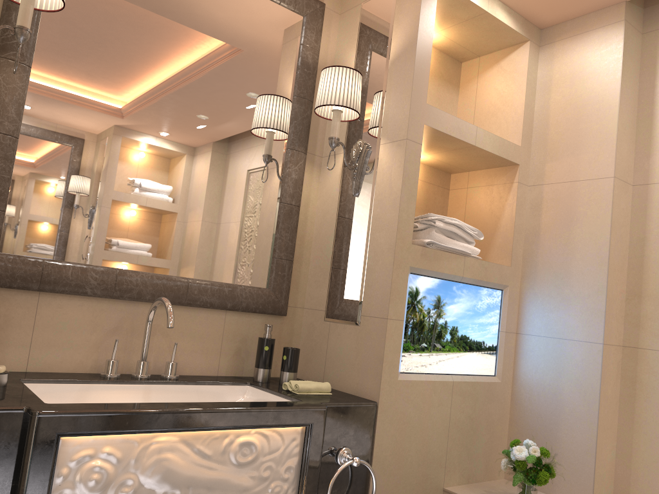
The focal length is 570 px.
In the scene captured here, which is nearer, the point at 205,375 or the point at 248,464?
the point at 248,464

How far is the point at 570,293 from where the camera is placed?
226cm

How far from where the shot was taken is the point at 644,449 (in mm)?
2100

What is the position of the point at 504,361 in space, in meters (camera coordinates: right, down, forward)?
(0.73, 0.48, 2.37)

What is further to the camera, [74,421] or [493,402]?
[493,402]

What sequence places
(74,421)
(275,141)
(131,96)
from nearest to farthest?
(74,421) → (131,96) → (275,141)

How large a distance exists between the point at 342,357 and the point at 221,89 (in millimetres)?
1088

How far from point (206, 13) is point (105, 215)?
830 millimetres

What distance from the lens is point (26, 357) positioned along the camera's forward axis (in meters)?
1.72

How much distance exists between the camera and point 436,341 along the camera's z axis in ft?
7.02

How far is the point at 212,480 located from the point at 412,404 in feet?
2.61

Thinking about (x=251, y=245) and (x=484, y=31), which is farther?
(x=484, y=31)

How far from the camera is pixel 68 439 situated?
130 cm

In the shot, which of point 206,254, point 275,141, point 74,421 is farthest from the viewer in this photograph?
point 275,141

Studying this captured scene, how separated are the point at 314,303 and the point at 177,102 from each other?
3.03 ft

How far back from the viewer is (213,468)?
153cm

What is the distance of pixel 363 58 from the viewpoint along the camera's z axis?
2.30 meters

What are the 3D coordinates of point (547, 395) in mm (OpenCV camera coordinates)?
(868, 592, 2267)

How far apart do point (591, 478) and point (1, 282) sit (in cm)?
209

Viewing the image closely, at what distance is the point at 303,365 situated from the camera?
2293mm

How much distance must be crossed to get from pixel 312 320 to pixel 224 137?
790 millimetres

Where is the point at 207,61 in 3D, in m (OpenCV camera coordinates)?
(-0.44, -0.67, 2.07)

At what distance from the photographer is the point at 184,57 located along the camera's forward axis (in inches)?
79.5
